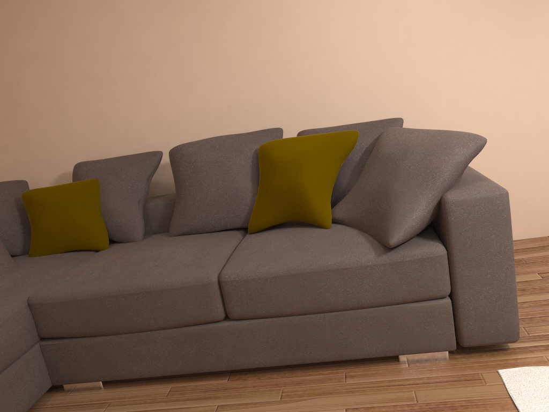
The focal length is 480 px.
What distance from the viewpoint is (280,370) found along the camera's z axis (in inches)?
91.1

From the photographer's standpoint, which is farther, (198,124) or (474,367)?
(198,124)

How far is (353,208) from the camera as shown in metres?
2.39

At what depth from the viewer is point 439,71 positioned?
319 centimetres

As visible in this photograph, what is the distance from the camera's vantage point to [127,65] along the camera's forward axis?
347 centimetres

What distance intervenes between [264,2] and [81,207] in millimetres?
1834

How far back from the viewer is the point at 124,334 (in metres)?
2.34

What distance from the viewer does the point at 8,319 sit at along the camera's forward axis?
223cm

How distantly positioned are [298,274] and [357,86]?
1.69 metres

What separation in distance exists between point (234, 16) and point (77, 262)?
193 cm

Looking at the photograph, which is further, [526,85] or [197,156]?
[526,85]

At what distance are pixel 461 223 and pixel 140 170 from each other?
82.7 inches

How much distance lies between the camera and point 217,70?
3394 mm

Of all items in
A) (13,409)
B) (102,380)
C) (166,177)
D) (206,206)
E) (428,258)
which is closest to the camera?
(428,258)

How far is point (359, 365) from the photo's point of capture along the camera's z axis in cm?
223

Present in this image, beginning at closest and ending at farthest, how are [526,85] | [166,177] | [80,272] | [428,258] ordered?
[428,258], [80,272], [526,85], [166,177]

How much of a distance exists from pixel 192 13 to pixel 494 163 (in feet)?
7.69

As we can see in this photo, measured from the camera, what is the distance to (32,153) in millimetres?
3747

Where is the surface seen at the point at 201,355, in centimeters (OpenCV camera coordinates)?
(-35, 72, 230)

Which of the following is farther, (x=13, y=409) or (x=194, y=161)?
(x=194, y=161)

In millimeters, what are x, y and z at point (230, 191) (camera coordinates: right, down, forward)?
(-263, -88, 2828)

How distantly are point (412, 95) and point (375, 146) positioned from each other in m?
0.94

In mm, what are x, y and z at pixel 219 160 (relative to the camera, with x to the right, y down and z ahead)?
(-335, -279, 2897)
